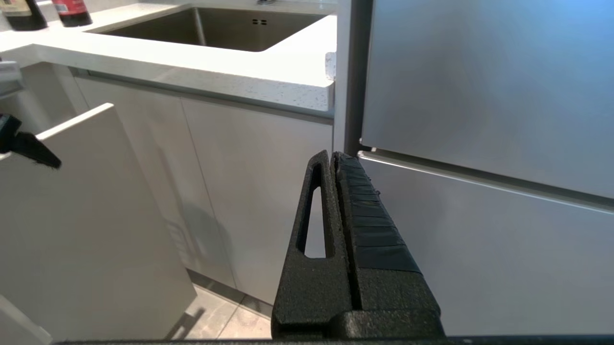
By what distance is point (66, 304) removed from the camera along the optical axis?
0.547 metres

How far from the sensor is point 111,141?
0.544 m

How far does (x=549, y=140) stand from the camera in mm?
312

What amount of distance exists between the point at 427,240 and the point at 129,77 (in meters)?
0.629

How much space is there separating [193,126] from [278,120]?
0.680 ft

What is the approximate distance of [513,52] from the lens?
0.937ft

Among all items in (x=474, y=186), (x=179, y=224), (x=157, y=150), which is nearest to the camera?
(x=474, y=186)

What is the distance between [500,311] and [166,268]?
28.47 inches

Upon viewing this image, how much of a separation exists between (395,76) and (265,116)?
0.250 meters

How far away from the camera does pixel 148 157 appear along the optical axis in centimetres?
75.2

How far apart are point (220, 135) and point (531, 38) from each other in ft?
1.631

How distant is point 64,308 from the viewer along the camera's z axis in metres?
0.543

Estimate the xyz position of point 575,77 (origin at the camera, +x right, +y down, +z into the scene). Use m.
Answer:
(0.241, -0.088, 0.276)

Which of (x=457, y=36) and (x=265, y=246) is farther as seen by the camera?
(x=265, y=246)

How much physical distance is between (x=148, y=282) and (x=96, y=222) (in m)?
0.244

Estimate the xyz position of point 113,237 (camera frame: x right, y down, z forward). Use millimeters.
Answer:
(-379, 123, 591)

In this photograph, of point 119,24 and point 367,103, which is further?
point 119,24

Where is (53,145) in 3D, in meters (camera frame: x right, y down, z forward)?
(-0.387, -0.044, 0.460)

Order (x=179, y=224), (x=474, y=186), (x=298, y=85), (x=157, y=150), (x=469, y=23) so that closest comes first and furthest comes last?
(x=469, y=23)
(x=474, y=186)
(x=298, y=85)
(x=157, y=150)
(x=179, y=224)

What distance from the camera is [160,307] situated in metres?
0.787

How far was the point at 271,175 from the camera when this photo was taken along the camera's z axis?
1.980 ft

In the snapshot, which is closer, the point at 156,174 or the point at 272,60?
the point at 272,60

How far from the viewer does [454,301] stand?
1.548ft
